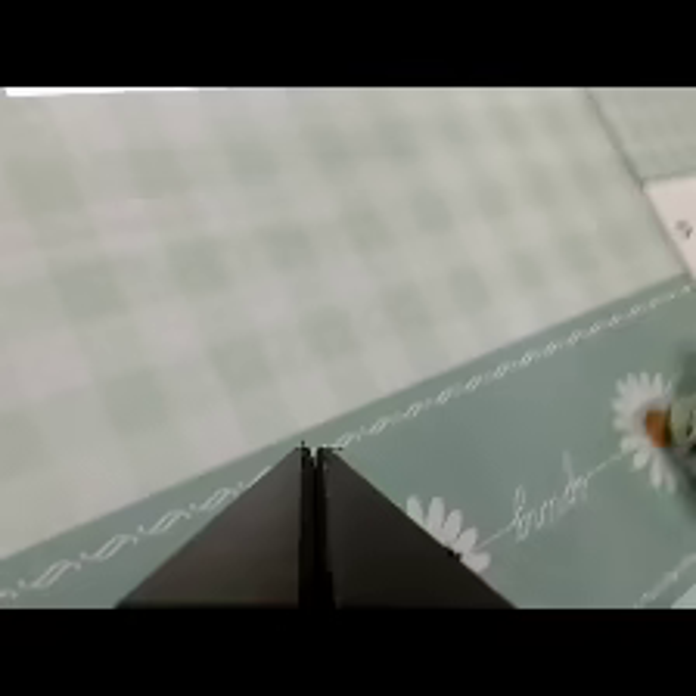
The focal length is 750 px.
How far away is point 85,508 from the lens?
41.6cm

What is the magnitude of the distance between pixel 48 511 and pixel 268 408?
0.153 m

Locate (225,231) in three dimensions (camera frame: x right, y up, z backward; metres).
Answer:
(-0.070, 0.091, -0.529)

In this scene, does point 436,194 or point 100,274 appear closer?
point 100,274

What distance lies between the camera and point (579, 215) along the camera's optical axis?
746 mm

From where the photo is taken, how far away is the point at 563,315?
681 mm

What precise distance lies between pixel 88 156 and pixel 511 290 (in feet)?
1.202

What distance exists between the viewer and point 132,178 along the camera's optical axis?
0.506m

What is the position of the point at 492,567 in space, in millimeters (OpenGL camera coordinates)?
(122, -151, -543)

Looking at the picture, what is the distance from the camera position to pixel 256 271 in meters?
0.528

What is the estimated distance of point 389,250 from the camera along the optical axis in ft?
1.971

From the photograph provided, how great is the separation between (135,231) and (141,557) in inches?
8.28

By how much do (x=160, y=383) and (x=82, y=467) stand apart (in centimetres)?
7.1

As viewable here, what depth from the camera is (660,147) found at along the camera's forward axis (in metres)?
0.865

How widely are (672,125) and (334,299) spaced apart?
580 millimetres

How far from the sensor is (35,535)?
1.307 feet

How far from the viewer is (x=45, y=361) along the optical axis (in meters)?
0.432

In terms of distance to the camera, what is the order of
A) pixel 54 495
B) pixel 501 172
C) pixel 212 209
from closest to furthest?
pixel 54 495, pixel 212 209, pixel 501 172

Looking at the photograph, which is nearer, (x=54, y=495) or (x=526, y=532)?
(x=54, y=495)

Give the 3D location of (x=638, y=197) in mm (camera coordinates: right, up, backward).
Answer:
(341, 177, -809)

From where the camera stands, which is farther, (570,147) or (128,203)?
(570,147)

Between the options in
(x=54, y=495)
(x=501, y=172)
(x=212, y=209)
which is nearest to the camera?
(x=54, y=495)

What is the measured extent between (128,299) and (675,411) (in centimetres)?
51.8
